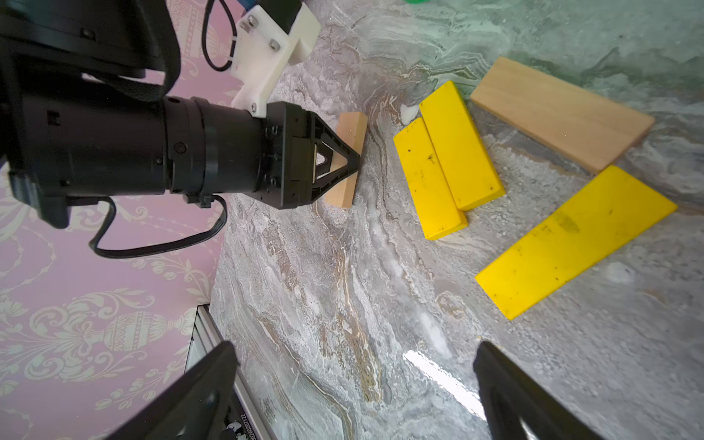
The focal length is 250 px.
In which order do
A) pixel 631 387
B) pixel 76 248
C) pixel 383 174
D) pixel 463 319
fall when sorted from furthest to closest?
pixel 76 248 > pixel 383 174 > pixel 463 319 > pixel 631 387

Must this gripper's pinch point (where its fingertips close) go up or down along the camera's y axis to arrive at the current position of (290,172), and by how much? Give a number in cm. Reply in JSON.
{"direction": "up", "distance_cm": 7.7}

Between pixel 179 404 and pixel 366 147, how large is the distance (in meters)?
0.234

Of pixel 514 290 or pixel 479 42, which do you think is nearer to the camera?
pixel 514 290

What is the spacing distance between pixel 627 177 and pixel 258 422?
46.0 centimetres

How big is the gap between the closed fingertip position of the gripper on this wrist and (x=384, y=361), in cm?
14.6

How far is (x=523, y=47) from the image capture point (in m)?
0.170

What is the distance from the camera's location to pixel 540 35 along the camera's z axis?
0.538 feet

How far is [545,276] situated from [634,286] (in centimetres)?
3.8

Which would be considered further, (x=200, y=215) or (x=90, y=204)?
(x=200, y=215)

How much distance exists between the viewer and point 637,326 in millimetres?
123

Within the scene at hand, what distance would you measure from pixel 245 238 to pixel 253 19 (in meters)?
0.343

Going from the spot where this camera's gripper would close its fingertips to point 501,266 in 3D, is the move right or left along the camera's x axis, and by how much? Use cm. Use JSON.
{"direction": "right", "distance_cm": 9.2}

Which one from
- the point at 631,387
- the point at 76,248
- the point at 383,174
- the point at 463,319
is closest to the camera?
the point at 631,387

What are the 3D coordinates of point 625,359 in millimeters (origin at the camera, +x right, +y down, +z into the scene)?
(138, 68, 125)

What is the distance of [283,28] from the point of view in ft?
0.571

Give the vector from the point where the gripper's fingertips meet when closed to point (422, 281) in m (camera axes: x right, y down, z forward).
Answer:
(0.058, 0.000, 0.108)

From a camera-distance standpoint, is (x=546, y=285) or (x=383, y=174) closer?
(x=546, y=285)

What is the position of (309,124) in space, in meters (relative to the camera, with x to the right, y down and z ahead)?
(-0.030, -0.061, 0.177)

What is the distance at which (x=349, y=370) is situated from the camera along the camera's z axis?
0.246 m

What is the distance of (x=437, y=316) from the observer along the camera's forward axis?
192 millimetres

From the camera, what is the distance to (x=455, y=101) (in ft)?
0.606

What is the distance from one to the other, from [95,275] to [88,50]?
52.1 centimetres

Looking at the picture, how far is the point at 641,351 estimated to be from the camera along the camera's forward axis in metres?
0.121

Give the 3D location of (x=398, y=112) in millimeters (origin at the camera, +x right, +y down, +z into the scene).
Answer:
(45, -92, 238)

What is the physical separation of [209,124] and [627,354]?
25.5 centimetres

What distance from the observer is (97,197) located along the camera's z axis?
13.5cm
